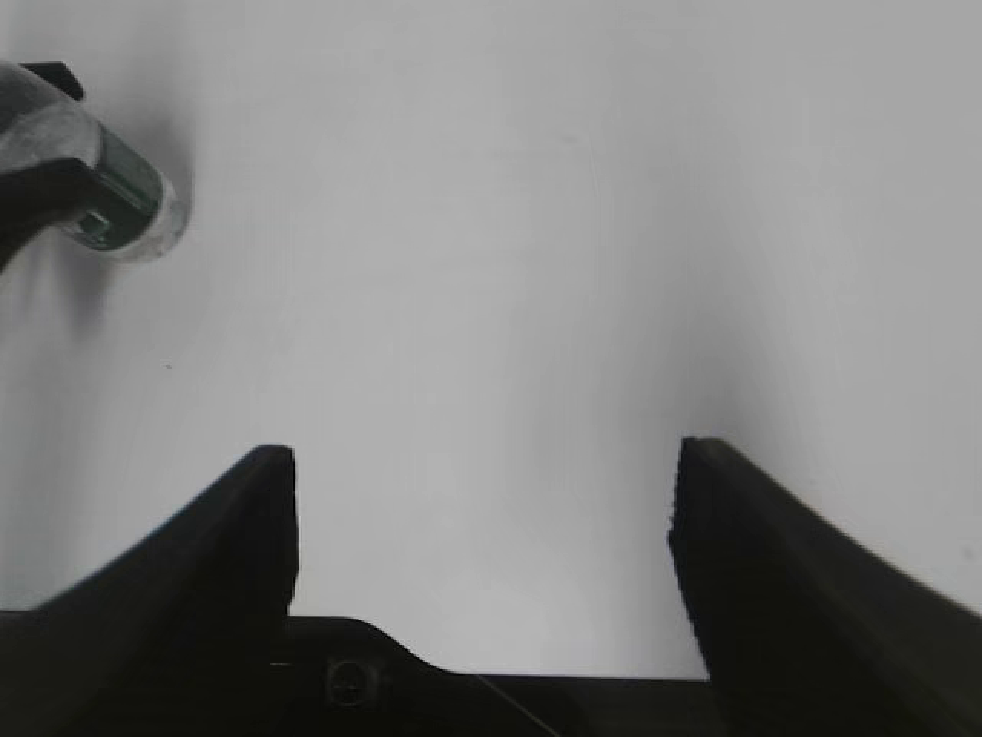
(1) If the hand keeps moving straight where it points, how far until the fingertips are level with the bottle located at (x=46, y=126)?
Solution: Roughly 26.2 centimeters ahead of the tips.
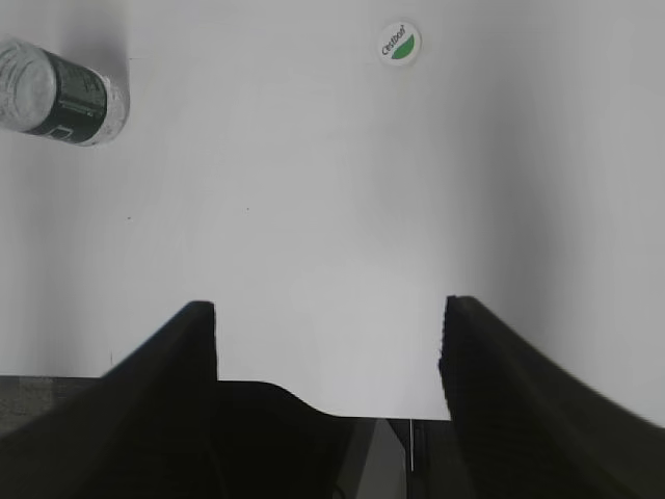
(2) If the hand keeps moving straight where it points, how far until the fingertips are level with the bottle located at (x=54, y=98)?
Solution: Roughly 24.2 centimeters ahead of the tips.
